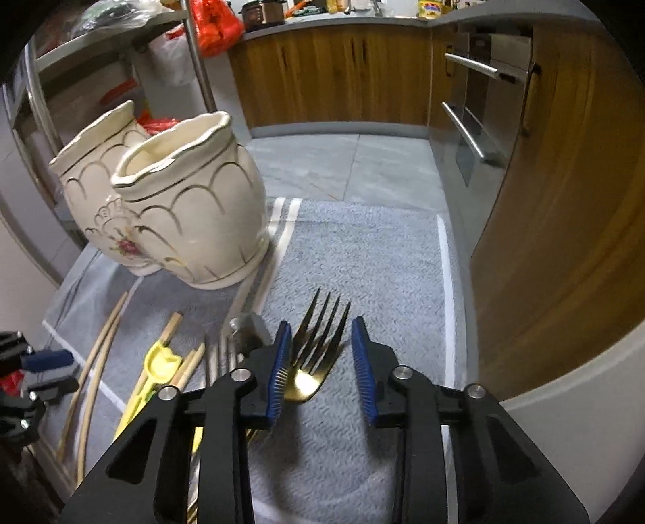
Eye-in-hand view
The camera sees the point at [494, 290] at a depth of 444 millimetres.
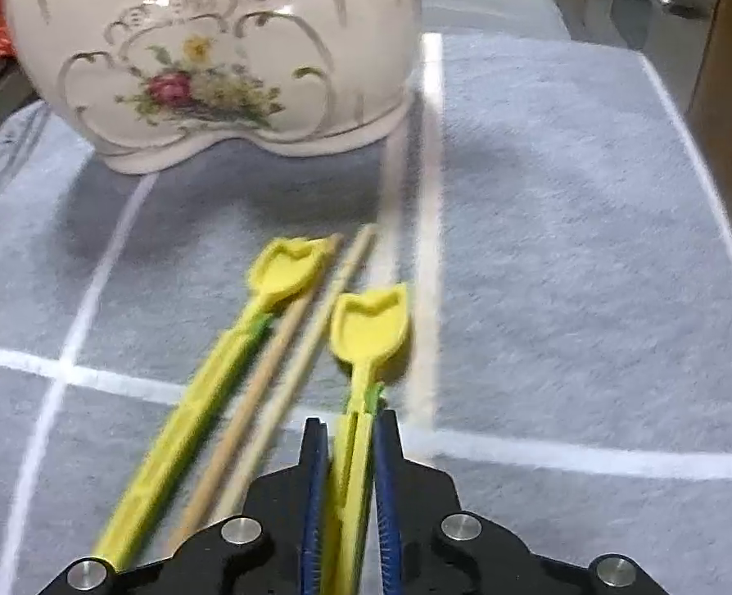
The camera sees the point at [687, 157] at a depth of 176 millimetres.
